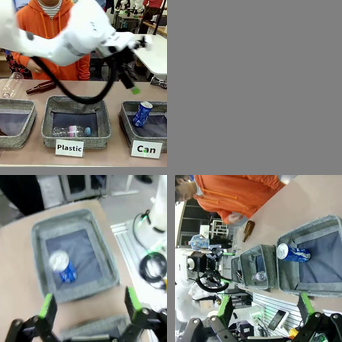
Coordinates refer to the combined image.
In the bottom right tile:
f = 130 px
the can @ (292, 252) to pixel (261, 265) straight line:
40.0 centimetres
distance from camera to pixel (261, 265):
77.5 centimetres
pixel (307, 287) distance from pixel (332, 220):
26.5 centimetres
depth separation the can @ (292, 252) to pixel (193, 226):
588.5 centimetres
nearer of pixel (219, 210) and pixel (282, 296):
pixel (282, 296)
